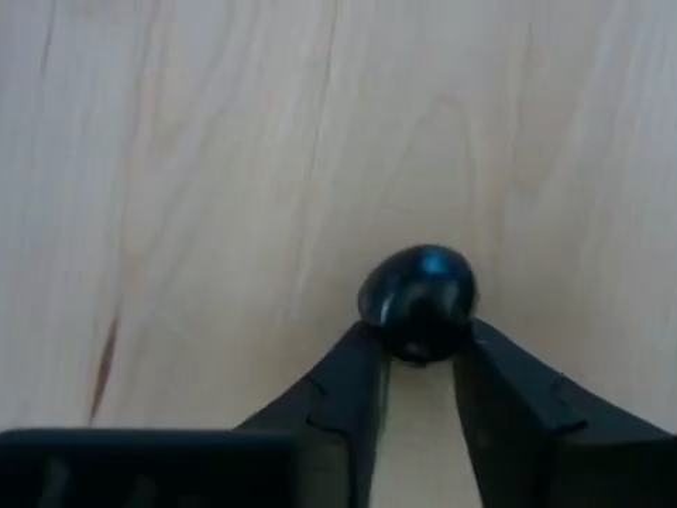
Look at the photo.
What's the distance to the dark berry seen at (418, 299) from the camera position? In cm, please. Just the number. 9.1
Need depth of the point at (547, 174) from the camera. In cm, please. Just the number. 10.4
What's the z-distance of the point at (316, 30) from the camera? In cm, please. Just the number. 10.5
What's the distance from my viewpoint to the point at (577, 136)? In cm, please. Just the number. 10.3
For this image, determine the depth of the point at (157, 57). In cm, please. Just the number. 10.5
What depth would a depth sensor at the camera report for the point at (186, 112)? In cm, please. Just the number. 10.5
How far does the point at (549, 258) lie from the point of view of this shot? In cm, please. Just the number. 10.4
